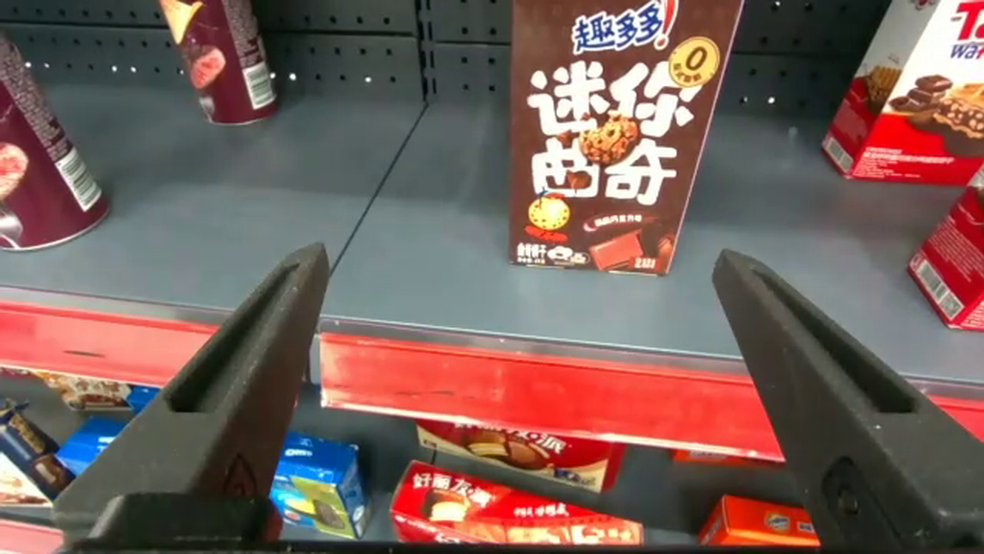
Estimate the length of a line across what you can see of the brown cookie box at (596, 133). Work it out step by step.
True size ~ 8.3 cm
Opposite edges: (513, 130), (705, 137)
Apparent size = sqrt((705 - 513)**2 + (137 - 130)**2) = 192 px
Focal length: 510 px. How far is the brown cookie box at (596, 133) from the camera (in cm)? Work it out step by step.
Distance = focal length * true size / apparent size = 510 * 8.3 / 192 = 22.0 cm
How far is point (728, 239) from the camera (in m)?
0.298
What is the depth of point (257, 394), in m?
0.084
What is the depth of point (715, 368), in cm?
23.0
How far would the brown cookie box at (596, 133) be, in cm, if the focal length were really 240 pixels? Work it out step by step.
Distance = focal length * true size / apparent size = 240 * 8.3 / 192 = 10.4 cm
